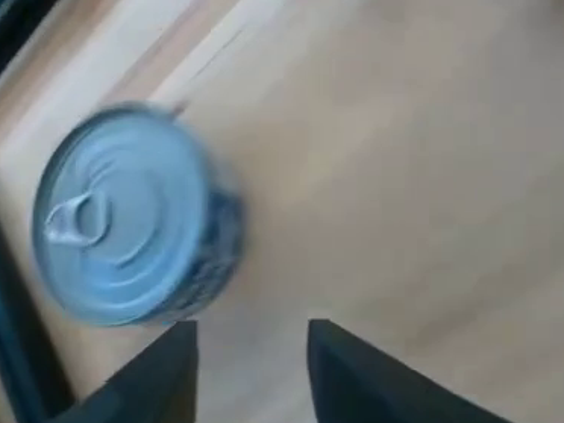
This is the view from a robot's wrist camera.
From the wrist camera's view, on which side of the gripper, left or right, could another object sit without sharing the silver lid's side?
Right.
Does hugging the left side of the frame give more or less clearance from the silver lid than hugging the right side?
Less.
